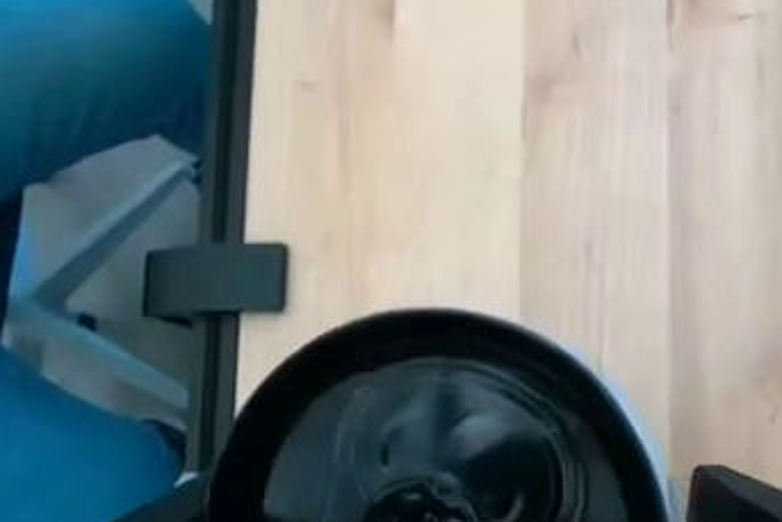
- sideways and vertical correction to aim the gripper at the black frame rail at (x=224, y=181)?
(A) left 80 millimetres; down 23 millimetres
(B) left 80 millimetres; up 23 millimetres
(C) right 80 millimetres; up 23 millimetres
(D) right 80 millimetres; down 23 millimetres
- B
- Is the black frame rail at (x=224, y=181) still farther away than 300 millimetres along the line the tool tip is pointing?
(A) Yes
(B) No
- B
